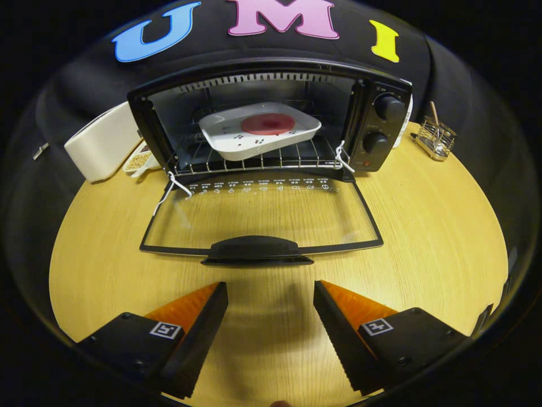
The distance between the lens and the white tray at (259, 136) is 0.21 m.
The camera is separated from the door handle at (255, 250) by 0.17 m.
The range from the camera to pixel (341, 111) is 0.20 m.
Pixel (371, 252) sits 0.20 m from the camera.
